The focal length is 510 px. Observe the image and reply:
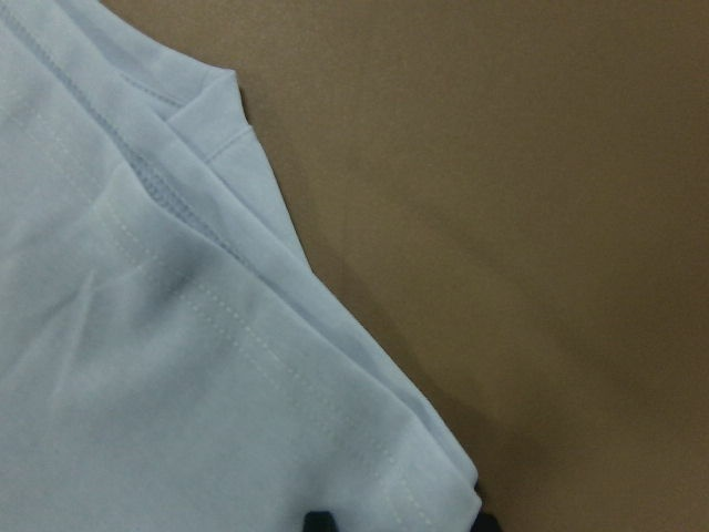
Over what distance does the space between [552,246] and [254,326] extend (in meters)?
0.091

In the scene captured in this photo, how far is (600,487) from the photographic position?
144mm

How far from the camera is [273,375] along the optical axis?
150 mm

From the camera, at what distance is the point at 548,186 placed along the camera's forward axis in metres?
0.153

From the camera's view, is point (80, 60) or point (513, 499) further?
point (80, 60)

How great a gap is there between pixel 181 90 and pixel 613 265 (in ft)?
0.468

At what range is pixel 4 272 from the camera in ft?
0.522

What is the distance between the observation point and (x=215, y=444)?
0.151m

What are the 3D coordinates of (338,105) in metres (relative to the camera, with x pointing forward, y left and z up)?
(0.160, 0.005, 0.049)

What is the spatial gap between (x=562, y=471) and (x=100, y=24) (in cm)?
19.8

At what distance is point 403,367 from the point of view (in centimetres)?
15.0

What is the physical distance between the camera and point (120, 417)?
0.501 ft

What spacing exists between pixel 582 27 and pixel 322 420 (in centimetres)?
14.2

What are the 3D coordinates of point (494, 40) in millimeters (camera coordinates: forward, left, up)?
(159, -43, 69)

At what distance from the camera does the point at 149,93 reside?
163 mm

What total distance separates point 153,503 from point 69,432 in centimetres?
3.3

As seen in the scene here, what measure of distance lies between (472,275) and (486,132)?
1.73 inches

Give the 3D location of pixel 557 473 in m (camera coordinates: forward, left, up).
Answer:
(0.145, -0.057, -0.059)

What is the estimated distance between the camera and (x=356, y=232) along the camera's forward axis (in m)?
0.155
